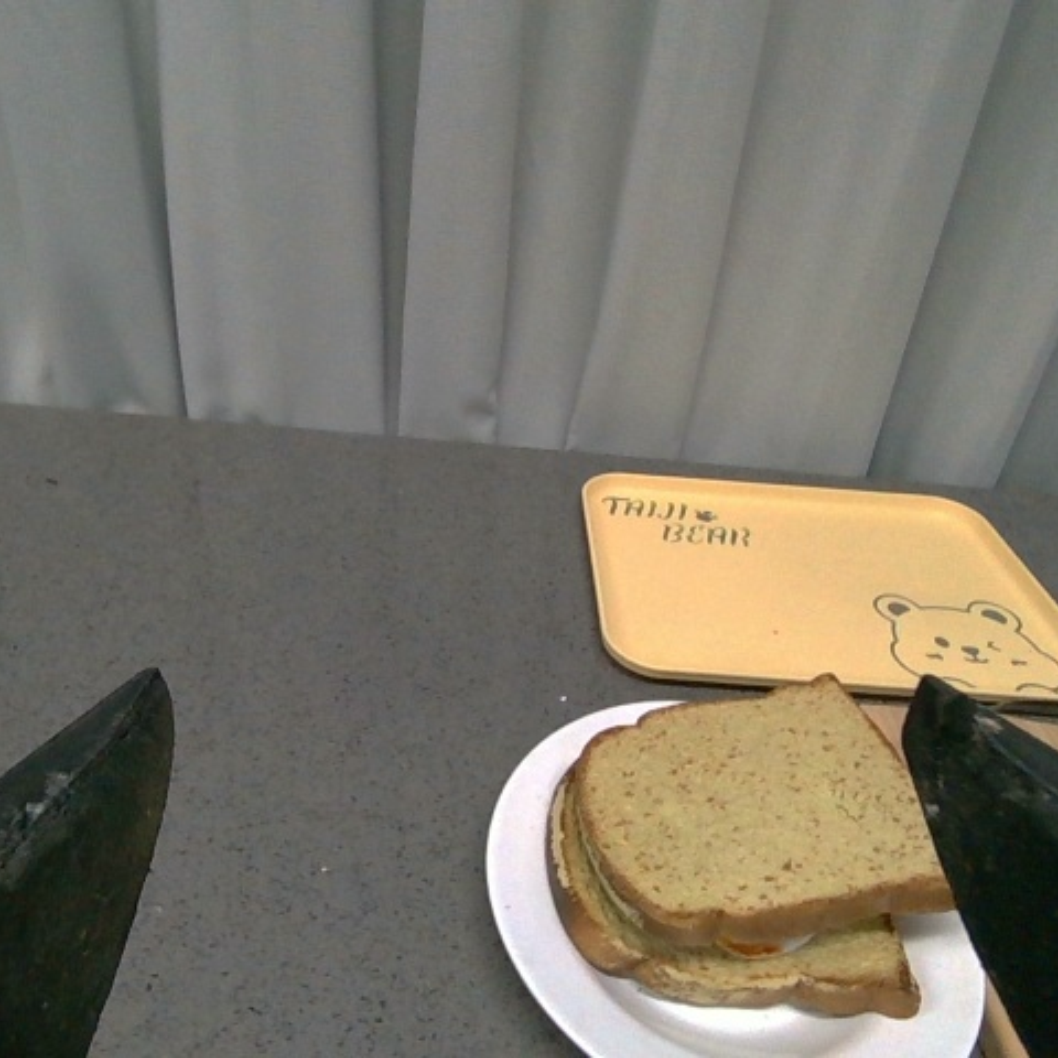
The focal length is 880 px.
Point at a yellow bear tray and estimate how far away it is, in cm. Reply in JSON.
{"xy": [730, 583], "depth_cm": 60.5}
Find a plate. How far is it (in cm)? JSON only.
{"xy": [605, 1012], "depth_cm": 32.4}
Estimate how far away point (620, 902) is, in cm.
33.9
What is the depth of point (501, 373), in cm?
72.6
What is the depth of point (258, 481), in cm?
68.8
